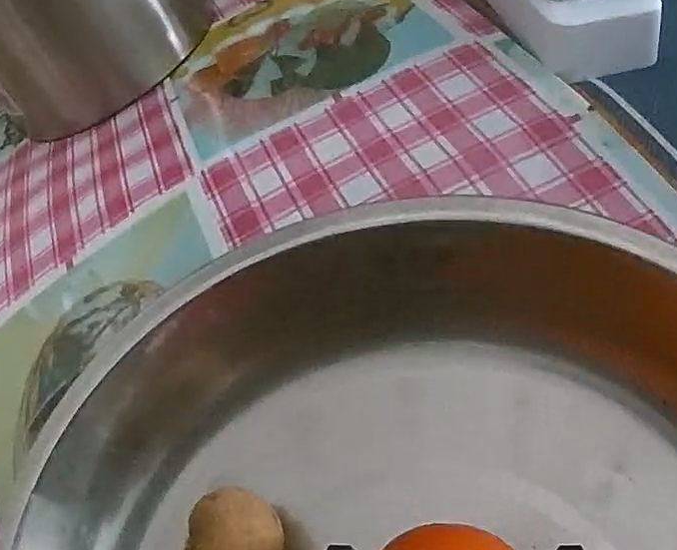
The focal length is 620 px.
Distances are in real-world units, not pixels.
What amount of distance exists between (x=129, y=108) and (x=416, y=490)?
0.235 m

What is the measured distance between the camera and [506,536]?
0.443 ft

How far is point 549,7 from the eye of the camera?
0.203 metres

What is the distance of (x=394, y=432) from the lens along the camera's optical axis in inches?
6.19

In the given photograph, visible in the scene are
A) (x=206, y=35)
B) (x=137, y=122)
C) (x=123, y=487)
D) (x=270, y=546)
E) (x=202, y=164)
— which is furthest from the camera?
(x=206, y=35)

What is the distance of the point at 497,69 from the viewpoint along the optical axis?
226 mm

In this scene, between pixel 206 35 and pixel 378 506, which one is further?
pixel 206 35

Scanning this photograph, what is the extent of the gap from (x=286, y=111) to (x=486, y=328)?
133mm

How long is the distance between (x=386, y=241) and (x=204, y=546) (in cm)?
8.8

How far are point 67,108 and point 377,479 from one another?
0.241 m

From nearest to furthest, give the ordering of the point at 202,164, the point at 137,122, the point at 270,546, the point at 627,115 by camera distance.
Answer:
the point at 270,546, the point at 627,115, the point at 202,164, the point at 137,122

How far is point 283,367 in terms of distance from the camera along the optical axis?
169 millimetres

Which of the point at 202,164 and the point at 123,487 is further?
the point at 202,164

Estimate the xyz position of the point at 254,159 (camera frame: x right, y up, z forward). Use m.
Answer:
(-0.033, 0.045, 0.233)

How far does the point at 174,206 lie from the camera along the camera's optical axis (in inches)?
9.11

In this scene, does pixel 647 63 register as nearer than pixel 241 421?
No

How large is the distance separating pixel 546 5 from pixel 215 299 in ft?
0.514

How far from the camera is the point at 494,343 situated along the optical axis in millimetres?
157

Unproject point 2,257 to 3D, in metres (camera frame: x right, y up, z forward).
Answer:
(-0.156, 0.016, 0.255)

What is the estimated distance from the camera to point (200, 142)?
248 mm

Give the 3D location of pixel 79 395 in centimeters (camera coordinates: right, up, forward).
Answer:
(-7.2, -2.9, 15.6)

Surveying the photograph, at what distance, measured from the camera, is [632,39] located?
202 mm

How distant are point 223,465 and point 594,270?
4.42 inches
